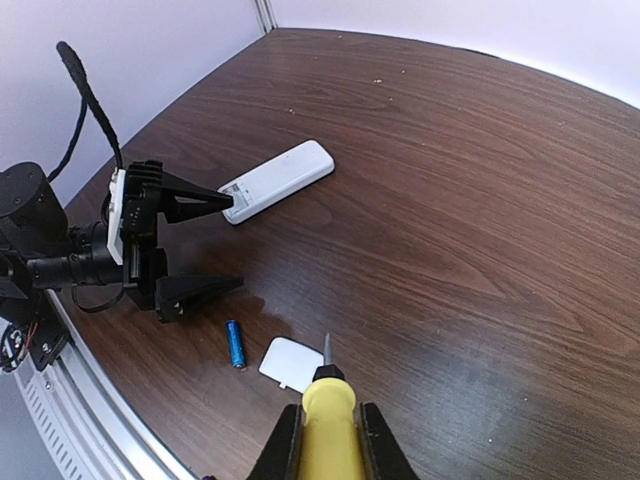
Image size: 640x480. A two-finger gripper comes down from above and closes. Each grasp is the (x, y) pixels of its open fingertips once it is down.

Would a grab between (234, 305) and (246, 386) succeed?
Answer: Yes

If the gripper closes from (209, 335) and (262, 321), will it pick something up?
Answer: Yes

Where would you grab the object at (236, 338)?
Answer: [[221, 349], [254, 339]]

